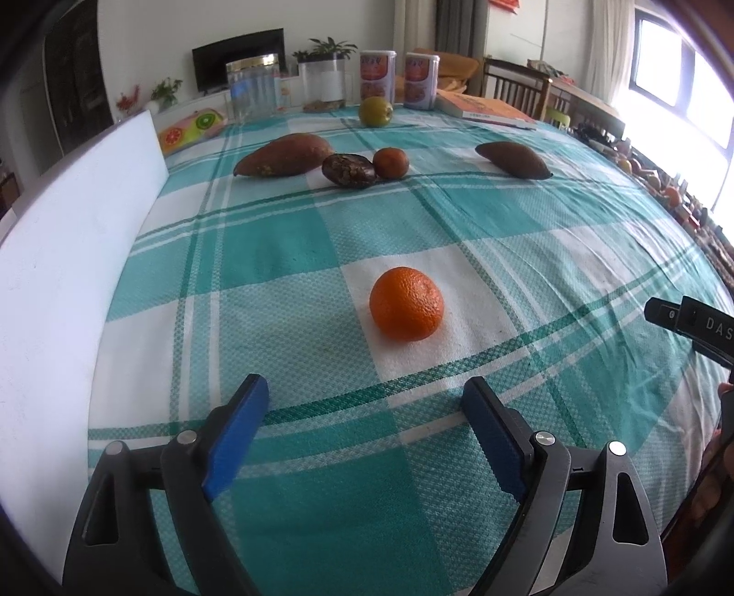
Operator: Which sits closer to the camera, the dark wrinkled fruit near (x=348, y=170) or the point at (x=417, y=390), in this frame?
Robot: point at (x=417, y=390)
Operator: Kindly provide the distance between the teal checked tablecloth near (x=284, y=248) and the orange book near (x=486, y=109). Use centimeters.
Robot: 51.7
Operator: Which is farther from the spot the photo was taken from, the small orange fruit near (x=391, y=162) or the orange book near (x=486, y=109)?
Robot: orange book
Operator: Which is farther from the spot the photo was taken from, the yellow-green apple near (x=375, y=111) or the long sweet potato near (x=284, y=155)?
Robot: yellow-green apple
